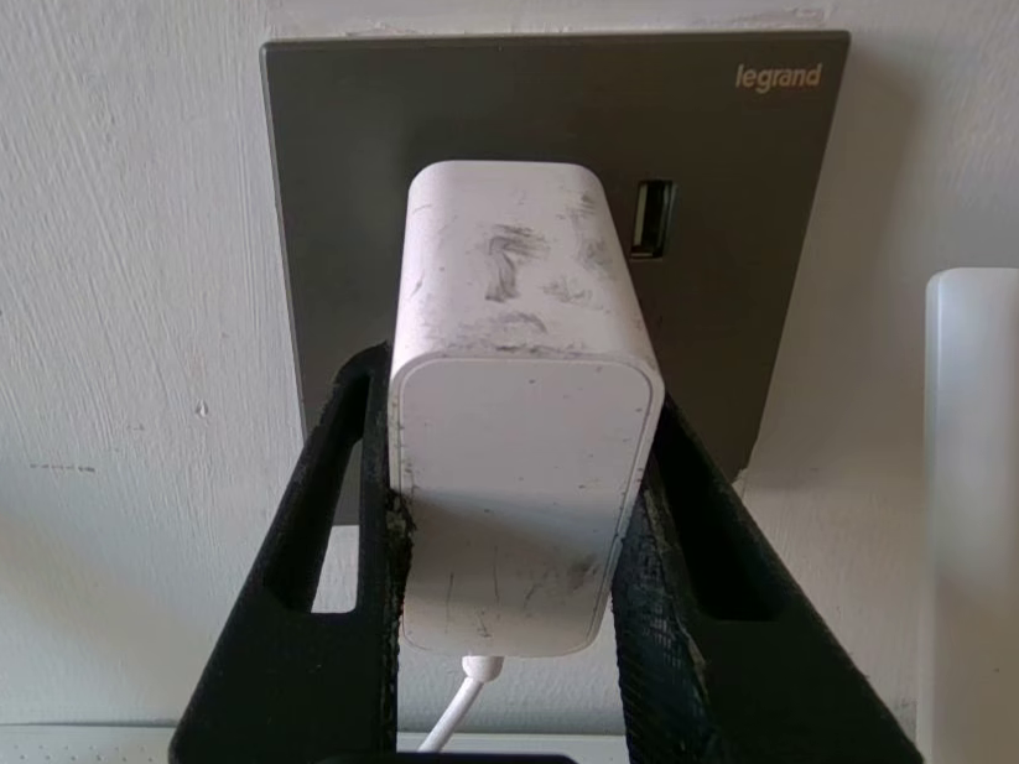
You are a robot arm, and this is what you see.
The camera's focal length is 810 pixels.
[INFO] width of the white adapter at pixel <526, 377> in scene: 0.030 m.
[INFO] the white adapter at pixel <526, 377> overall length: 0.072 m.
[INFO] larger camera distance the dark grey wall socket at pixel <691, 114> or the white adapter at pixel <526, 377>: The dark grey wall socket.
